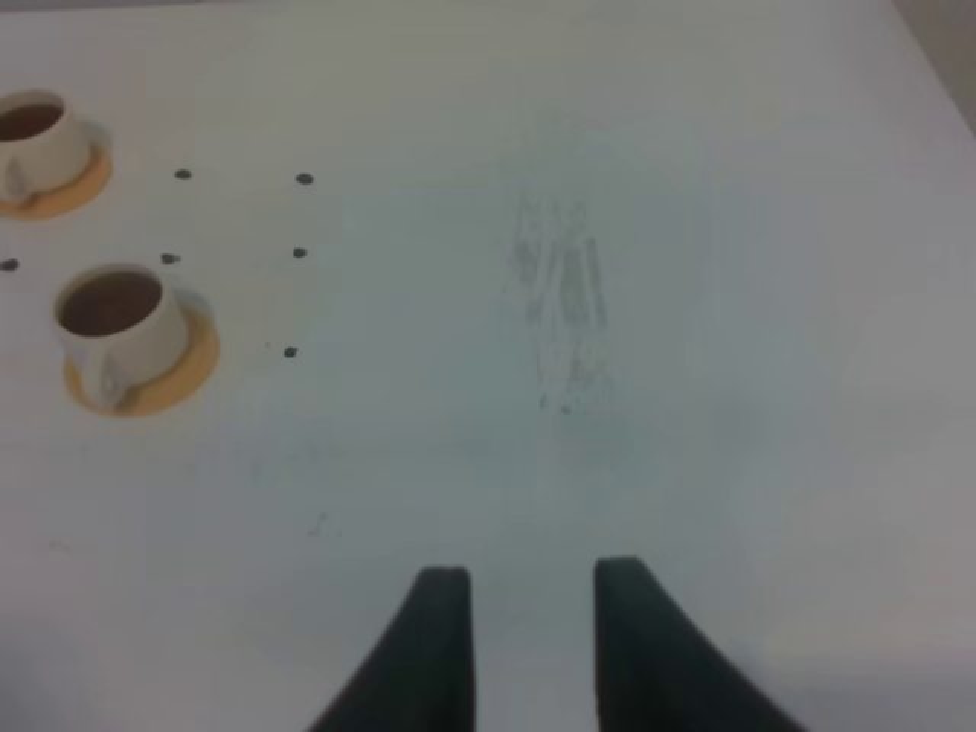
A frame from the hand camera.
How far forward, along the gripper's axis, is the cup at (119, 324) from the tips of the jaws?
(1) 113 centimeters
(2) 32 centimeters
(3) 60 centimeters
2

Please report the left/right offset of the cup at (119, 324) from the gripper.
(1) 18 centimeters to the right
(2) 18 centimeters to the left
2

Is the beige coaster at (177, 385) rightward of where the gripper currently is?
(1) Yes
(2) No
2

